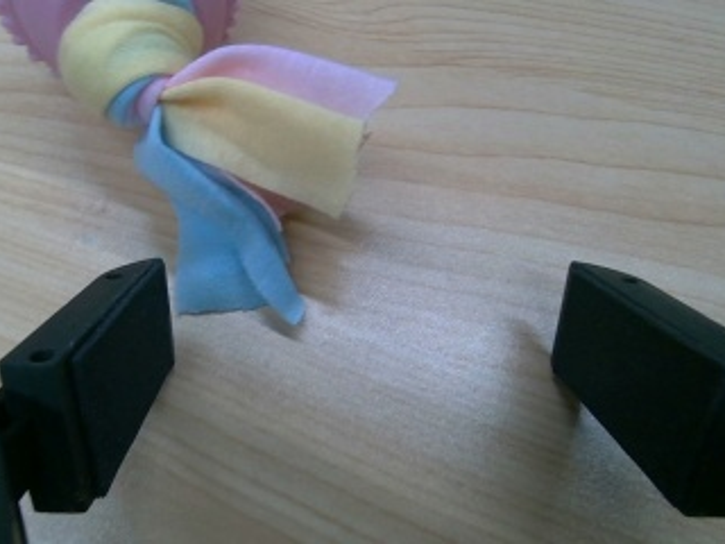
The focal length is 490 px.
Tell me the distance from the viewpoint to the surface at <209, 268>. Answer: roughly 10.2 cm
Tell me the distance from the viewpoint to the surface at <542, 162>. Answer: roughly 12.7 cm
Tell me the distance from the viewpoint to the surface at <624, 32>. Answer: roughly 15.2 cm
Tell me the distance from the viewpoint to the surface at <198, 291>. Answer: roughly 10.2 cm
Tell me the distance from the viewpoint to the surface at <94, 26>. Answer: roughly 8.2 cm
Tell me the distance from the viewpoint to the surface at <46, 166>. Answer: roughly 11.6 cm
